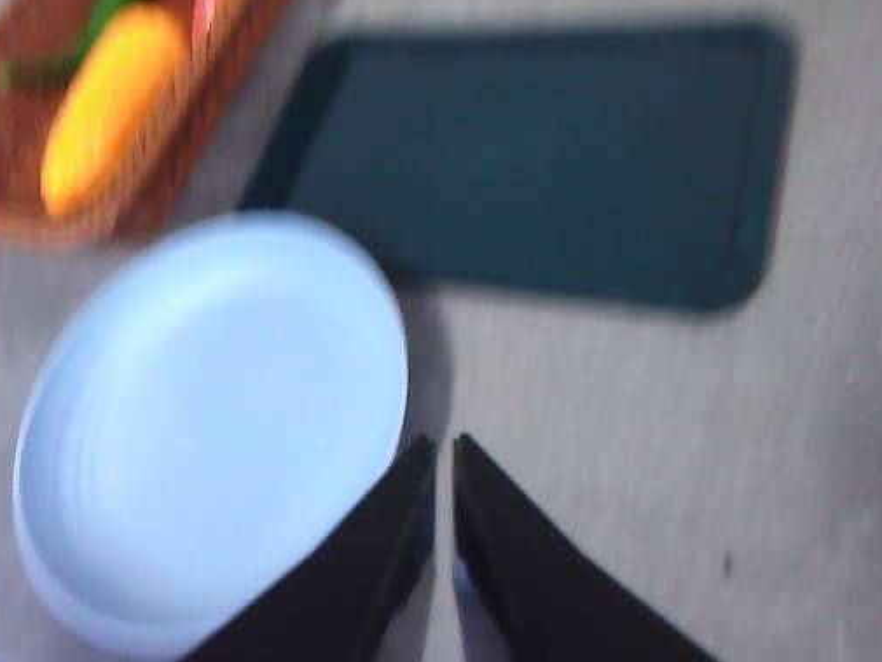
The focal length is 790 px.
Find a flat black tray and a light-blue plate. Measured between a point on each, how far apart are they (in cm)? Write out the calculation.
Flat black tray: pixel (549, 158), depth ≈ 37.7 cm
Light-blue plate: pixel (208, 420), depth ≈ 37.8 cm
Offset in the image plane ≈ 20.6 cm
Depth offset = 37.8 − 37.7 = 0.1 cm
Straight-line distance = √(offset in the image plane² + depth offset²) = √(20.6² + 0.1²) = 20.6 cm
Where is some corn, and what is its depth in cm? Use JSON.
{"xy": [109, 109], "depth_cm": 42.3}
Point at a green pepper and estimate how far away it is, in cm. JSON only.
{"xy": [103, 0], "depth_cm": 51.4}
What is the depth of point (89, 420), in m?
0.39
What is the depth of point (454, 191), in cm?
38.7
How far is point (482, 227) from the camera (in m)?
0.37
